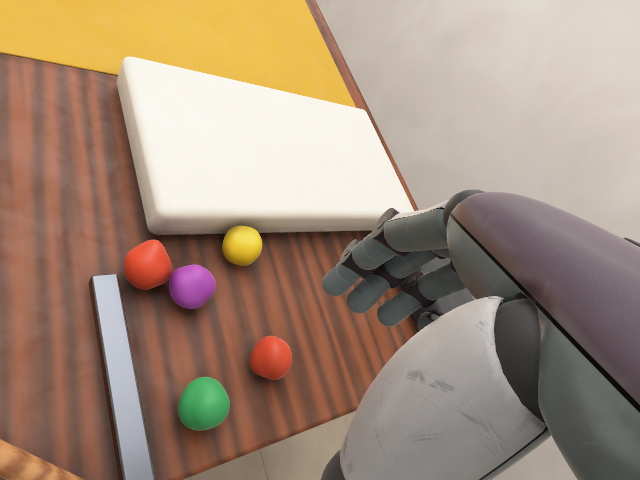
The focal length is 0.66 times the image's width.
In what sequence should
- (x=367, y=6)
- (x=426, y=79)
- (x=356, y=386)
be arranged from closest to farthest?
(x=356, y=386) < (x=426, y=79) < (x=367, y=6)

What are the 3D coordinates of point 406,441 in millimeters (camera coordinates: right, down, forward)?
(17, 39, 83)

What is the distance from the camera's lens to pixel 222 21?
31.81 inches

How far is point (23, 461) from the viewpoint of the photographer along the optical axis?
1.020ft

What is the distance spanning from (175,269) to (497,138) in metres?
1.346

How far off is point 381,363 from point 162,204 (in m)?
0.363

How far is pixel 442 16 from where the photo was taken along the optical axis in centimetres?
167.0

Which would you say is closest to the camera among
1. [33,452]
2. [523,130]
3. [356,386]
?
[33,452]

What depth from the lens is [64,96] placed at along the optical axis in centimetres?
53.9

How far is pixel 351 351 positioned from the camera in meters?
0.588

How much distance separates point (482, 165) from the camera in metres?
1.563

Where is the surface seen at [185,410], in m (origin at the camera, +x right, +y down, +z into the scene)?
(-0.127, 0.161, 0.404)

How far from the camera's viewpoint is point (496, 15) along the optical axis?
150.3 centimetres

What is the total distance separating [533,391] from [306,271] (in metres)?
0.545

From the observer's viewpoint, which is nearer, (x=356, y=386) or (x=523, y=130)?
(x=356, y=386)

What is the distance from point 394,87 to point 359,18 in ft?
1.401

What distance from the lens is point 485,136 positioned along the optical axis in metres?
1.550

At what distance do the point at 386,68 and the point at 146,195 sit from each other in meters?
1.643

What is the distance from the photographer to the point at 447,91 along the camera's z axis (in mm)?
1665

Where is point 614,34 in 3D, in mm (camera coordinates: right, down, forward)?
(847, -591, 1235)

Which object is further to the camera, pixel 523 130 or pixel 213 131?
pixel 523 130

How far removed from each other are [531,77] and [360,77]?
0.822 meters
